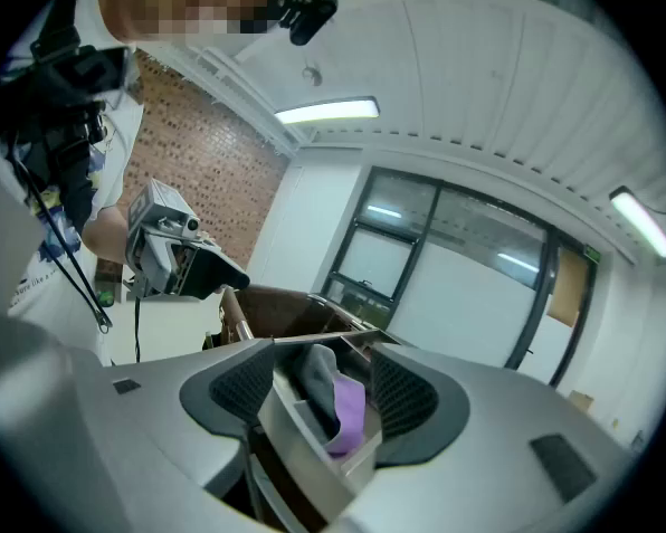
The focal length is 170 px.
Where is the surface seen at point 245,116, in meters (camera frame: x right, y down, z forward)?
(-1.152, -1.988, 1.614)

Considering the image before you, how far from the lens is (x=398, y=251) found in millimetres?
2048

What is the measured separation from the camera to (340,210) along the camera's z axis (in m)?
2.09

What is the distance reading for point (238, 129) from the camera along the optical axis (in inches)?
66.31

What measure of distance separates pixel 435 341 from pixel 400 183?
207.3 cm

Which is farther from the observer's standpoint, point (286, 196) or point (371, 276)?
point (286, 196)

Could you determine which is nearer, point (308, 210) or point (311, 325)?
point (311, 325)

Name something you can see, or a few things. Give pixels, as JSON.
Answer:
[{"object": "purple cloth", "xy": [348, 411]}]

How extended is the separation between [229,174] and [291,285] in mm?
1779

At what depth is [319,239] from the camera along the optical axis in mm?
2183

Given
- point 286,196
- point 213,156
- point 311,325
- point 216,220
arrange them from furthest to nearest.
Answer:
point 286,196
point 216,220
point 213,156
point 311,325

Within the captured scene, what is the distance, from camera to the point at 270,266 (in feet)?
8.23

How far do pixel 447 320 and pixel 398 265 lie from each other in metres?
0.89

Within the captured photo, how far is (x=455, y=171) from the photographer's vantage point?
155.0 centimetres

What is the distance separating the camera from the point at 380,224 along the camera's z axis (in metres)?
2.15

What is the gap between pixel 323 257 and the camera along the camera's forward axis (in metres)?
2.13

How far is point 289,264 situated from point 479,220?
2561mm

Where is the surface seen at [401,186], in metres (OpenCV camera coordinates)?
(0.943, -1.089, 2.081)
